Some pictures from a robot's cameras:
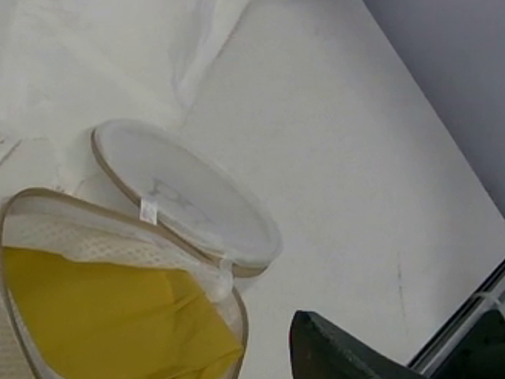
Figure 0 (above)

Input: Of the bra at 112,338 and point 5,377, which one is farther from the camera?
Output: bra at 112,338
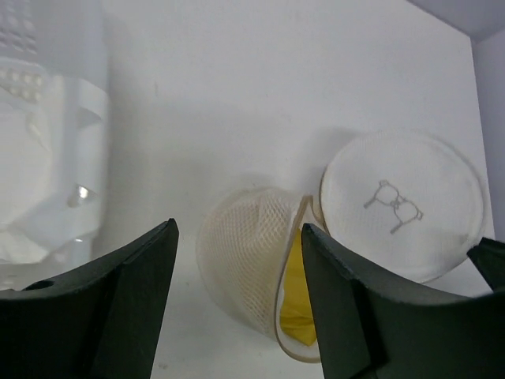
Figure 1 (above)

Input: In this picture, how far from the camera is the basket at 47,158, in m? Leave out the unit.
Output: 0.265
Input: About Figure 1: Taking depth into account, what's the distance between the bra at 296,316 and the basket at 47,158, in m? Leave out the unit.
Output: 0.271
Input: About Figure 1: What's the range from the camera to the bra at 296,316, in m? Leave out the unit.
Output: 0.303
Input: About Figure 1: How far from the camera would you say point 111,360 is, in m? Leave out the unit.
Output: 0.081
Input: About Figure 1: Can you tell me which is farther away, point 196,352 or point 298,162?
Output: point 298,162
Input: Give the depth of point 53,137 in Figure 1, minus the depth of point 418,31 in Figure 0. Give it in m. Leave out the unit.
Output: -0.554
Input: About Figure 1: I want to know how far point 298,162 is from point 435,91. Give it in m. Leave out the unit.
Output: 0.407
